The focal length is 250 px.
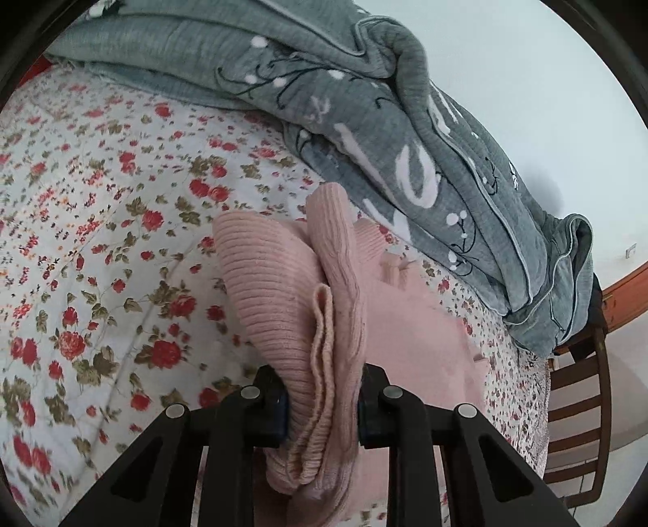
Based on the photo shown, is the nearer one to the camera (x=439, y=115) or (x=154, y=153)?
(x=154, y=153)

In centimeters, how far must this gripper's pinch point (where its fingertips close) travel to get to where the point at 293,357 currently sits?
4.0

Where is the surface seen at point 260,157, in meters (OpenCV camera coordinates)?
(-0.073, -0.149, 0.270)

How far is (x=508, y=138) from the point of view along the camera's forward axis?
1.473 feet

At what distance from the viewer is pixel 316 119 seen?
24.9 centimetres

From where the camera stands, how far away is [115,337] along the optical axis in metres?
0.123

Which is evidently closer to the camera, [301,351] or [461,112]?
[301,351]

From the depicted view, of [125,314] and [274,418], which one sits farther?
[125,314]

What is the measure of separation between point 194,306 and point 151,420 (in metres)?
0.091

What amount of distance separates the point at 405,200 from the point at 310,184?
13.2cm

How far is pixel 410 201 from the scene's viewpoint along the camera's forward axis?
319 mm

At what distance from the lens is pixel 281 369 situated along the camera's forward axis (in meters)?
0.091

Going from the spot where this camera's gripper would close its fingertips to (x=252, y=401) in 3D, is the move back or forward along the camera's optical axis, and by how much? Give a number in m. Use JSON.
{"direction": "back", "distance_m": 0.057}

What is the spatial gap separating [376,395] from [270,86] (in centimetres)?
30.8

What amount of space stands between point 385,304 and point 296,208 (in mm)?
146

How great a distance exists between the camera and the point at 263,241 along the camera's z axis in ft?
0.335

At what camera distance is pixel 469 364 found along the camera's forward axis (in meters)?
0.292

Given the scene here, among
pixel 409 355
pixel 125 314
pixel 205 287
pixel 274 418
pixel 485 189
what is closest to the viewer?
pixel 274 418

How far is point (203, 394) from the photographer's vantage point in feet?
0.472

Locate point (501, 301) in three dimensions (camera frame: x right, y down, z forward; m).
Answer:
(0.421, 0.048, 0.466)

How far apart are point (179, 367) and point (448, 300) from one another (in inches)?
15.18

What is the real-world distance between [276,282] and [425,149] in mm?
302

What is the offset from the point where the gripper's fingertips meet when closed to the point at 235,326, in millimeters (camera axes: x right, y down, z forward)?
(-64, -1, 50)

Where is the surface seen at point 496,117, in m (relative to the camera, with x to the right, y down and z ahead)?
(0.455, -0.423, 0.416)

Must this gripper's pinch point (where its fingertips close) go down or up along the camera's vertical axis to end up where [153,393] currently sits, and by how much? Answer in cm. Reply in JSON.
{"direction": "down", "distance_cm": 3.9}

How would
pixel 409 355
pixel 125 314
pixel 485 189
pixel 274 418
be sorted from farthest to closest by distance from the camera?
1. pixel 485 189
2. pixel 409 355
3. pixel 125 314
4. pixel 274 418

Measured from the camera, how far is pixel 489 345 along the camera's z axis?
41.0cm
